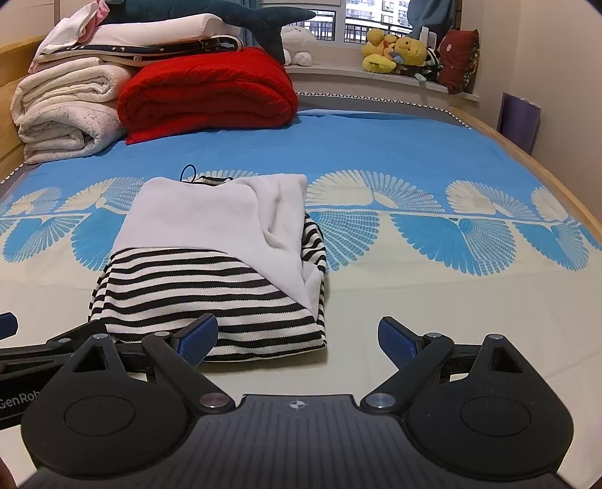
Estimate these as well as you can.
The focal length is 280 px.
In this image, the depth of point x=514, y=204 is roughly 0.533 m.
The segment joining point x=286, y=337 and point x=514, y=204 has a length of 0.637 m.
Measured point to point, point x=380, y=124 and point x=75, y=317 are 0.978 m apart.
